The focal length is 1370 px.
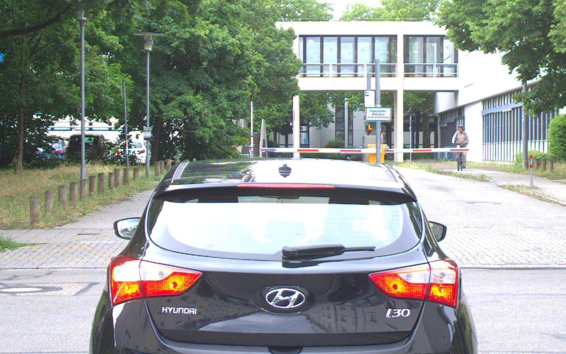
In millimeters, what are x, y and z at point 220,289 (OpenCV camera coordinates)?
(-263, 471, 5801)

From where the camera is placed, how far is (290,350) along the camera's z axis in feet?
18.9

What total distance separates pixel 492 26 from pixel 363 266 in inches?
1466

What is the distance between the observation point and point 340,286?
5.76 meters

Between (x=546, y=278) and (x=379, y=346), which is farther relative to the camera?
(x=546, y=278)

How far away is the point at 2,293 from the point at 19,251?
17.4ft

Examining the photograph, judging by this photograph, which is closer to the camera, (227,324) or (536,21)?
(227,324)

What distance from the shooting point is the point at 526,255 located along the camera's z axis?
19.0m

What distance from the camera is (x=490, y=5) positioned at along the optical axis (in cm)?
4491

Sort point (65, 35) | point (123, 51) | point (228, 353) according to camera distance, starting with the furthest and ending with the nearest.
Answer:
point (123, 51), point (65, 35), point (228, 353)

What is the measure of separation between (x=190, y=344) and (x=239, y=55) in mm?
45610

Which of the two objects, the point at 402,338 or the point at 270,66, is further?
the point at 270,66

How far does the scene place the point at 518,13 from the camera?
4164cm

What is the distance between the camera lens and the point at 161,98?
5114cm

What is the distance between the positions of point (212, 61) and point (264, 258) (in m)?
48.3

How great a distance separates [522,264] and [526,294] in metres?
4.03

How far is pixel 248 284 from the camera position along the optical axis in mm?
5717

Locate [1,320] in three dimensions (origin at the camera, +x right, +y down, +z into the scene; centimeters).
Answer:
(-246, 125, 1207)

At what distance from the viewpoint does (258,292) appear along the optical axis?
5.70 metres

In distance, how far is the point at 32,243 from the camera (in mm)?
20745

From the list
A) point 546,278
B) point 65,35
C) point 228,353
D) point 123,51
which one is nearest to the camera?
point 228,353

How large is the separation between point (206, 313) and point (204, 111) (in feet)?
146

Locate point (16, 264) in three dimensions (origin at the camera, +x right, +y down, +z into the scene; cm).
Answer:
(-351, 115, 1815)
